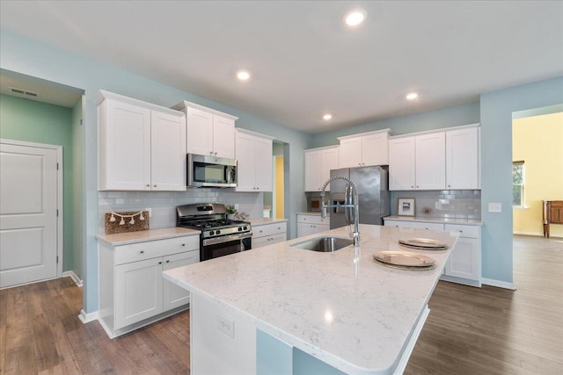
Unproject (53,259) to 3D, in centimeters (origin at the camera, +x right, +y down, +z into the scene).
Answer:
(-352, 111, 379)

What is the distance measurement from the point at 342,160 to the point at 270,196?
2.43 m

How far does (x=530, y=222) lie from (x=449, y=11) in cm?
822

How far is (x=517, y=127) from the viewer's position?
7.36 meters

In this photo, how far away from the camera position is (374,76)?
2.99 meters

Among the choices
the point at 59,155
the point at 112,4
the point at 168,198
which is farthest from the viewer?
the point at 59,155

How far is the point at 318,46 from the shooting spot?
2.36 meters

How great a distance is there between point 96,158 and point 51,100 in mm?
1941

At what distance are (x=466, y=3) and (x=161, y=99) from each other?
3.24m

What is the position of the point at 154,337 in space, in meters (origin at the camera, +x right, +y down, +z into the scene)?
(-1.16, 1.37, 2.25)

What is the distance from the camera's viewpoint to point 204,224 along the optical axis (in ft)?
10.1

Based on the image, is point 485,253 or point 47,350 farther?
point 485,253

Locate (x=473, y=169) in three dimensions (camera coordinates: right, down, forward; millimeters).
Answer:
(2809, -257, 3592)

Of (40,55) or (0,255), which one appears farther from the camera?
(0,255)

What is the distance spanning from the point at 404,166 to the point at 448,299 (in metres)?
2.10

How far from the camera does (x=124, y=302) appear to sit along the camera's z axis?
2.24m

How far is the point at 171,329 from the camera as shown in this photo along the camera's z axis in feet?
7.81

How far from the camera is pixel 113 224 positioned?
105 inches

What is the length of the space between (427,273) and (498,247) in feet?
10.4

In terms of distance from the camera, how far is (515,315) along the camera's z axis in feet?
8.49

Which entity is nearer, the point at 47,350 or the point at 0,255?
the point at 47,350

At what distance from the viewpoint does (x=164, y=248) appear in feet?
8.20

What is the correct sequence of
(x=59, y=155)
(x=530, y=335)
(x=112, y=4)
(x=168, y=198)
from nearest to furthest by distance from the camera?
(x=112, y=4)
(x=530, y=335)
(x=168, y=198)
(x=59, y=155)
